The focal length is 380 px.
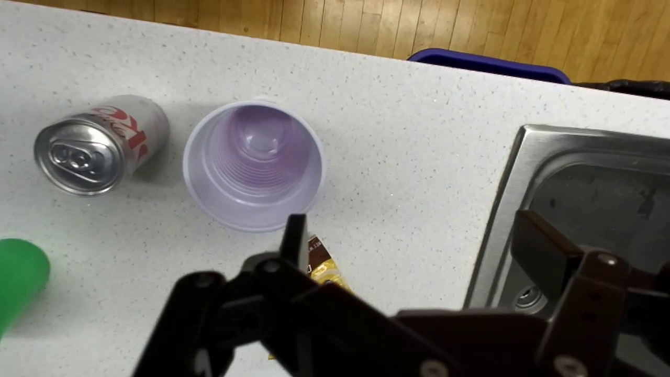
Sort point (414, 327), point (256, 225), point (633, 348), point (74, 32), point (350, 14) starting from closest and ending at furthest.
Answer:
1. point (414, 327)
2. point (256, 225)
3. point (74, 32)
4. point (633, 348)
5. point (350, 14)

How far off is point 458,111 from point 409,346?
340 mm

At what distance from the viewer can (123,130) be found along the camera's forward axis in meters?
0.264

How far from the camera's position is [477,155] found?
1.308ft

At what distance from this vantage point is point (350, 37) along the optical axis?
1.172m

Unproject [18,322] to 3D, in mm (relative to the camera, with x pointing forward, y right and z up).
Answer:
(411, -341, -143)

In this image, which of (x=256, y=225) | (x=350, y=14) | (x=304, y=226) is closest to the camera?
(x=304, y=226)

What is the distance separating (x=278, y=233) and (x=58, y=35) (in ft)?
0.853

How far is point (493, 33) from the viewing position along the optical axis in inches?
46.20

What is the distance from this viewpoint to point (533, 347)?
84mm

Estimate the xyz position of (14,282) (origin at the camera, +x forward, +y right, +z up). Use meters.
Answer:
(0.336, -0.282, -0.082)

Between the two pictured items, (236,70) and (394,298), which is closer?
(236,70)

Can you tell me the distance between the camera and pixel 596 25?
48.33 inches

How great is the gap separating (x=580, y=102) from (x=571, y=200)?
0.501 feet

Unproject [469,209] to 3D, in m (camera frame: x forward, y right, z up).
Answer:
(0.422, 0.144, -0.023)

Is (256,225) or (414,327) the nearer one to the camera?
(414,327)

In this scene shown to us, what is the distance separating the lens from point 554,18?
120.6 centimetres

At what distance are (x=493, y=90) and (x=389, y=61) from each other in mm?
109

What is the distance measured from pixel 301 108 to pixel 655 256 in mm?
544

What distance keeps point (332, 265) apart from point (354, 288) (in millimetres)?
46

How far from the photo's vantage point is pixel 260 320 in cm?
11.6

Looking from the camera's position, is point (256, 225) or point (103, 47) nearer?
point (256, 225)

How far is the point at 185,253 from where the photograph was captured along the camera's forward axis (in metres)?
0.405
